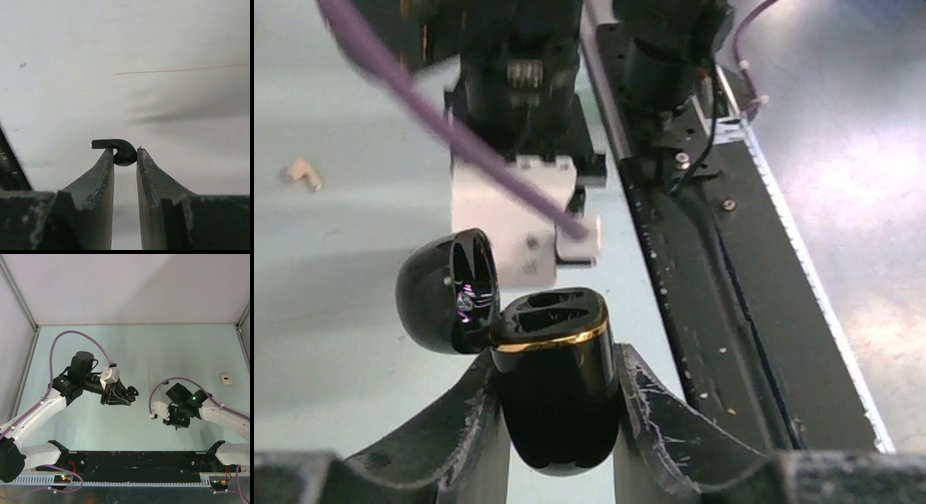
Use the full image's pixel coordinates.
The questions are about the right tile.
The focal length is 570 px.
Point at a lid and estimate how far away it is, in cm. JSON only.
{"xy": [448, 290], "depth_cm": 11.2}
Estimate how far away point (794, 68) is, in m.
0.57
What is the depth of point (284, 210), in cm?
43.4
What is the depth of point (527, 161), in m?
0.29
